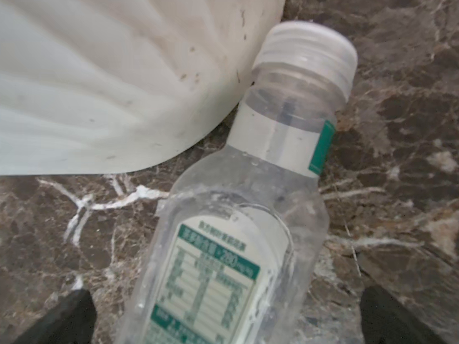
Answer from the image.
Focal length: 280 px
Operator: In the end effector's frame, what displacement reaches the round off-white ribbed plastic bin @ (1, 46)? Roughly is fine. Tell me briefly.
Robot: Roughly 4 cm left, 8 cm up and 1 cm back.
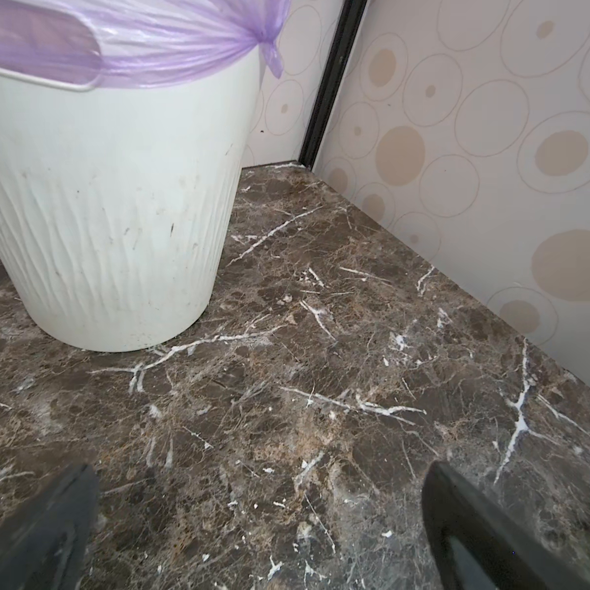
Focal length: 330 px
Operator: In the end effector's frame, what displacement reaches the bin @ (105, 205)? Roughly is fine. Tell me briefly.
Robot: Roughly 10 cm left, 4 cm up and 16 cm forward.
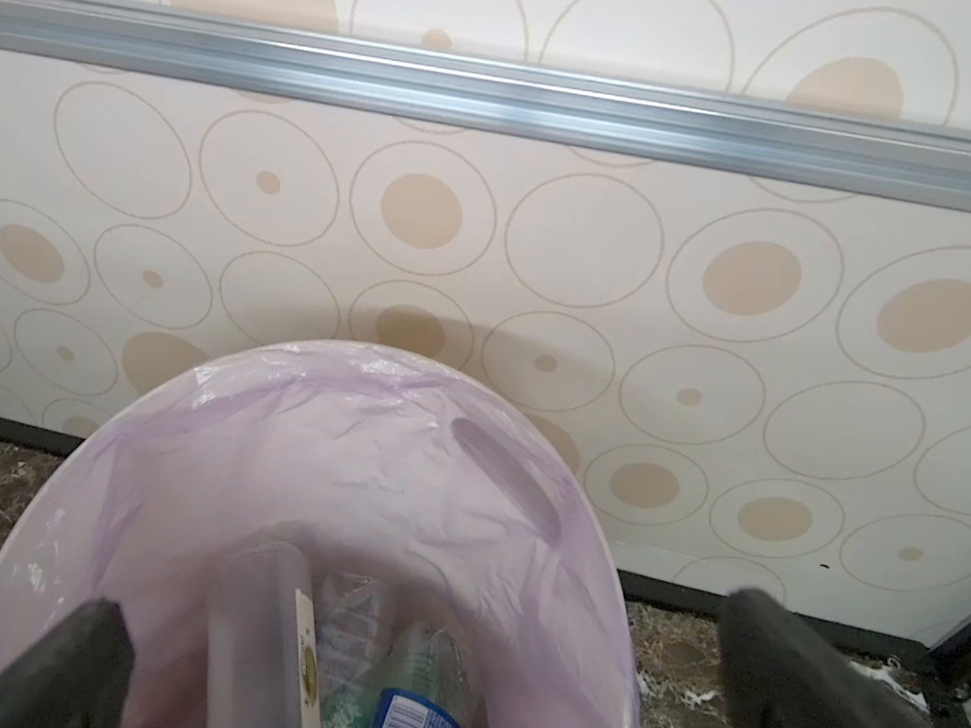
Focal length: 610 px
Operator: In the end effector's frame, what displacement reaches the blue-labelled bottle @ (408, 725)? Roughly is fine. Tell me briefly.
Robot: Roughly 1 cm left, 30 cm down and 15 cm forward.
